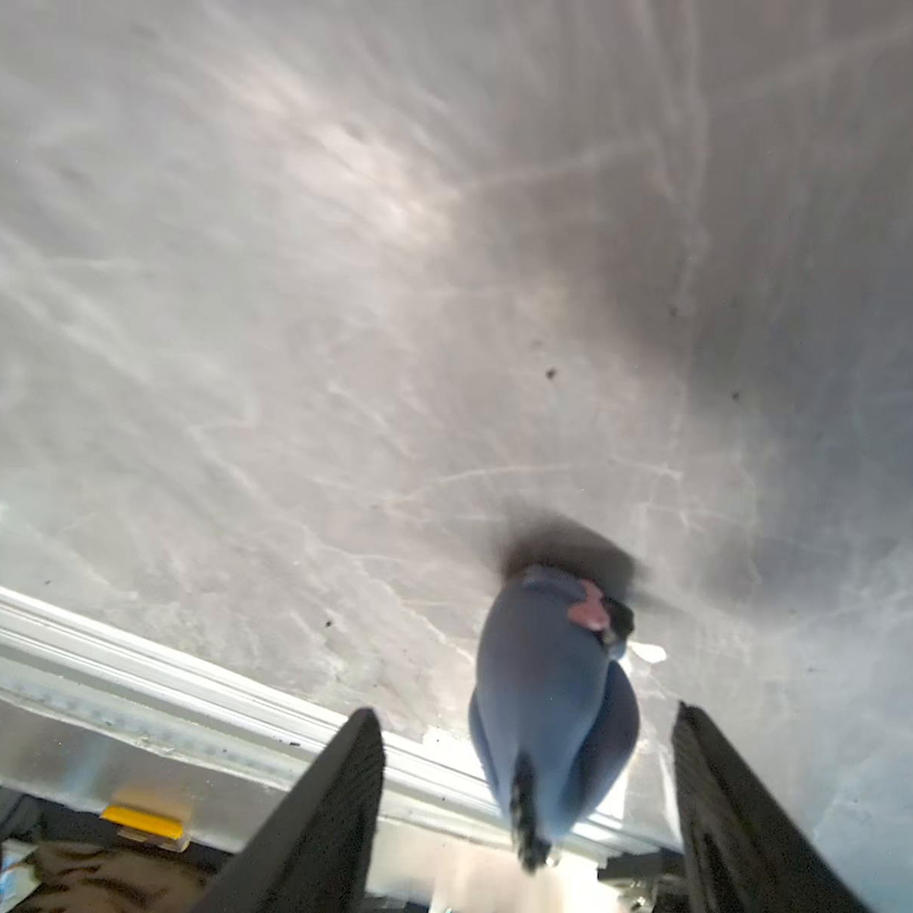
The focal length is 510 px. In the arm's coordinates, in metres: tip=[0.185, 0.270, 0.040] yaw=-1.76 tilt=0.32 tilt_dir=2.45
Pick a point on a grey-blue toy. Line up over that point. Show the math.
Grey-blue toy: pixel (545, 697)
Where the gripper would land: (532, 737)
Offset right in the image ≈ 0.003 m
Offset up in the image ≈ 0.013 m
Image right, in the arm's axes = (cos(yaw), sin(yaw)) = (cos(-1.76), sin(-1.76)) = (-0.188, -0.982)
Image up, in the arm's axes = (-sin(yaw), cos(yaw)) = (0.982, -0.188)
Move = offset right × image right + offset up × image up = 0.003 × (-0.188, -0.982) + 0.013 × (0.982, -0.188) = (0.012, -0.005) m
Target = tip + move = (0.185, 0.270) + (0.012, -0.005) = (0.197, 0.265) m
Distance to move = √(0.012² + (-0.005)²) = 0.013 m
Already lined up (within 0.02 m)? 0.013 < 0.02, so yes
